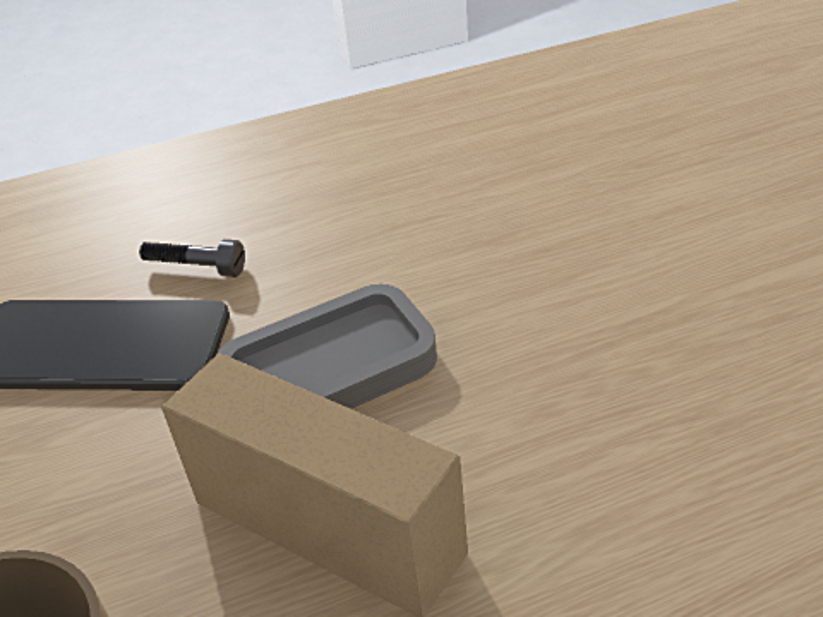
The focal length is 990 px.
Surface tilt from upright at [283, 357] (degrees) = 90
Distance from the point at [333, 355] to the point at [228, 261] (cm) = 10.2
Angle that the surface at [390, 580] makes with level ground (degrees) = 90
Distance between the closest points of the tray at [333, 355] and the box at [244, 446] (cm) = 0.8
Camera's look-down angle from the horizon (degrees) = 41
